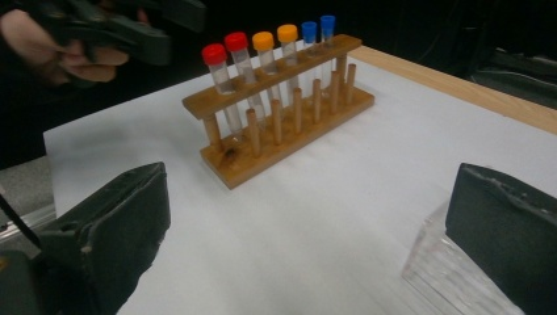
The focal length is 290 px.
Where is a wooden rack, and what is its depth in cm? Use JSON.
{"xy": [237, 159], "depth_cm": 31.8}
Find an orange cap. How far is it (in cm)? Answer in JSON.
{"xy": [263, 42], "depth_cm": 28.7}
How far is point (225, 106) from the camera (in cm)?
28.3
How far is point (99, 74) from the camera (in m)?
0.287
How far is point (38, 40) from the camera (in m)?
0.252
